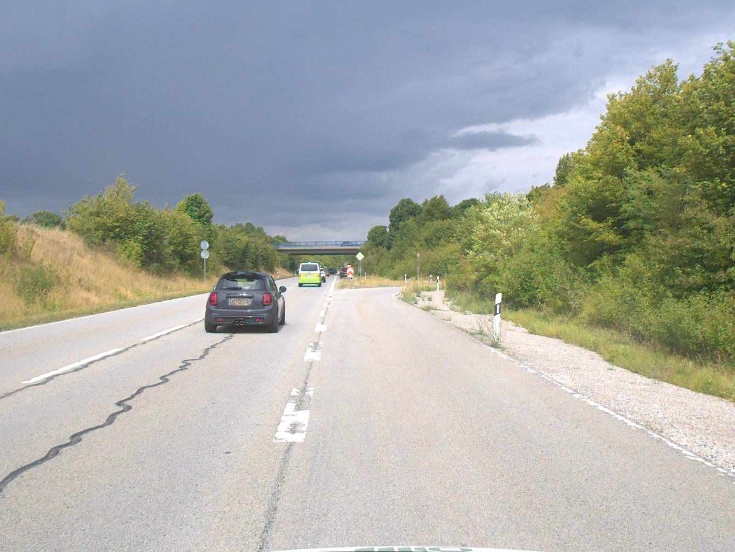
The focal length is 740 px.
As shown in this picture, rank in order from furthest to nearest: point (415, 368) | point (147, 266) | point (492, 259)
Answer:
point (147, 266), point (492, 259), point (415, 368)

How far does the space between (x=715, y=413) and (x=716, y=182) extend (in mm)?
8870

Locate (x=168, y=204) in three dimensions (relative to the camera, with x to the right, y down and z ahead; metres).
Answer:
(-17.82, -6.13, 66.63)

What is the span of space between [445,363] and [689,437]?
5.12 m

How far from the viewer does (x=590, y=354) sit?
15444 mm

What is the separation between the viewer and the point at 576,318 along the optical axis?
68.3ft

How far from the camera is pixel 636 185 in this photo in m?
20.2

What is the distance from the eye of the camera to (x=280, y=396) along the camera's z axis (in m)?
8.82

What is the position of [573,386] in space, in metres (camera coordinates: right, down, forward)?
(2.67, 1.36, 9.60)

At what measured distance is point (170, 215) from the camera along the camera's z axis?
61.5 metres

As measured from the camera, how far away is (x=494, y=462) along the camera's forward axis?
5.87m

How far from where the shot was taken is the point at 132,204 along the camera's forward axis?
53.3 meters

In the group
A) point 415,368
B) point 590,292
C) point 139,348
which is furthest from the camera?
point 590,292

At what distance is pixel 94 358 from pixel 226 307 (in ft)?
14.9

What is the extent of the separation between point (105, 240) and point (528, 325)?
3716 centimetres

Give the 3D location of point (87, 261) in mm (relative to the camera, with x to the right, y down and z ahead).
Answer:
(-16051, -792, 42620)

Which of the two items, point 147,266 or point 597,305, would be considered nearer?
point 597,305

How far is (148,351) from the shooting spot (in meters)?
13.4

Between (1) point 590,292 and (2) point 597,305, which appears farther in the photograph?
(1) point 590,292

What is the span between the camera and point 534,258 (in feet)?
88.3

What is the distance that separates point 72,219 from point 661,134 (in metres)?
37.0

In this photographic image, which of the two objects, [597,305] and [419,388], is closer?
[419,388]

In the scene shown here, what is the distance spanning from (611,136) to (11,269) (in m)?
23.3
